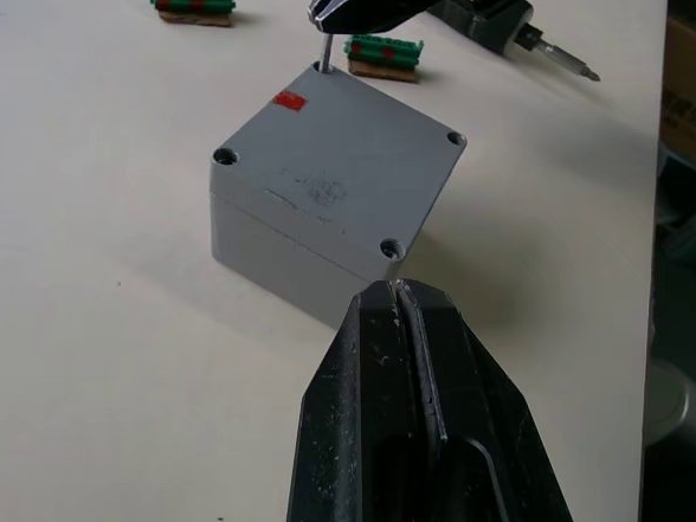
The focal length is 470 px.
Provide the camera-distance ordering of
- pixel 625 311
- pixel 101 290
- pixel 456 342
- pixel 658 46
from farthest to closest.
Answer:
pixel 658 46, pixel 625 311, pixel 101 290, pixel 456 342

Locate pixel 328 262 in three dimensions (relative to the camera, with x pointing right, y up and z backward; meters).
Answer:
(-0.007, 0.000, -0.161)

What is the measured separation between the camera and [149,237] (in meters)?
0.197

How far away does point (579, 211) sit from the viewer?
10.78 inches

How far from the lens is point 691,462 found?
0.325 metres

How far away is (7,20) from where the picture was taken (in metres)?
0.246

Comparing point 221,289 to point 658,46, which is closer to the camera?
point 221,289

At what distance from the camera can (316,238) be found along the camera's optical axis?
154mm

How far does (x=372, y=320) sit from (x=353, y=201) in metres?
0.086

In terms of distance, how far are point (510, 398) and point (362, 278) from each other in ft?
0.308

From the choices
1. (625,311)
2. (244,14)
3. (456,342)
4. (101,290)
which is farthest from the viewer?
(244,14)

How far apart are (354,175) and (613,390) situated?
158 mm

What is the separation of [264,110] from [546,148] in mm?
205

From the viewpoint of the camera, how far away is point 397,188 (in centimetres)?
16.3

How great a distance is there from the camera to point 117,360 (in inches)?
6.59

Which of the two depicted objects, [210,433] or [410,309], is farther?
[210,433]

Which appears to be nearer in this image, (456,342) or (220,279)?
(456,342)

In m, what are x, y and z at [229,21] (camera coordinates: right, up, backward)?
(-0.075, 0.150, -0.290)

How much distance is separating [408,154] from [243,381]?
0.106m

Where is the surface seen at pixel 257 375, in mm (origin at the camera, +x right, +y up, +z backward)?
(-34, -43, -176)

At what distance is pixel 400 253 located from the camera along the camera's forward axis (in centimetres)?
14.9

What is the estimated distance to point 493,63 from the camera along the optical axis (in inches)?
13.40

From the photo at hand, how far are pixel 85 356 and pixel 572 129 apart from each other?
1.042ft
